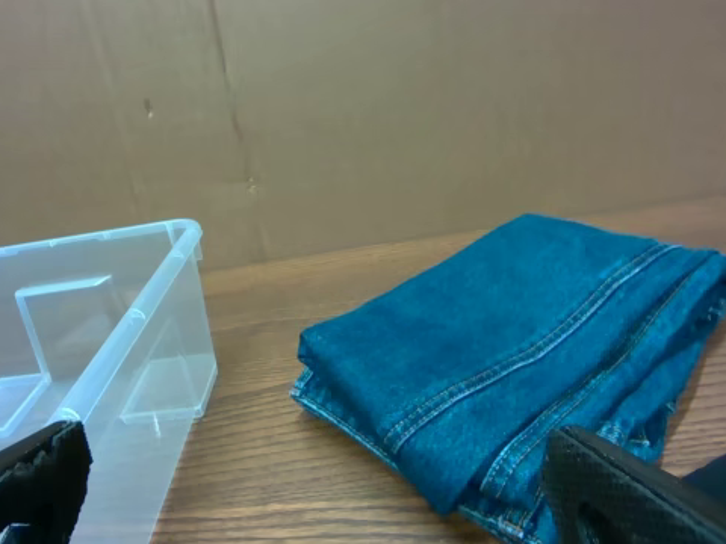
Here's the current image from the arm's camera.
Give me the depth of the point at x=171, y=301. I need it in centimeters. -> ~30.7 centimeters
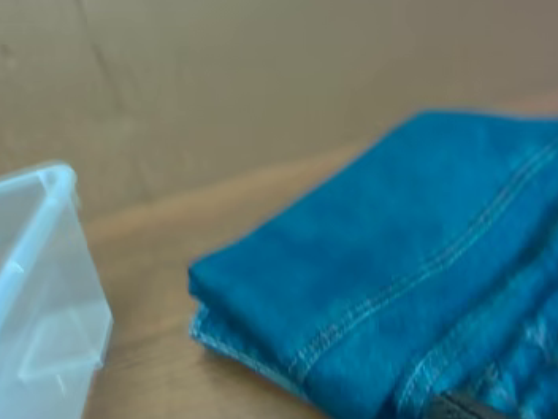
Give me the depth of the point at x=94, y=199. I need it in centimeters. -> ~62.3 centimeters
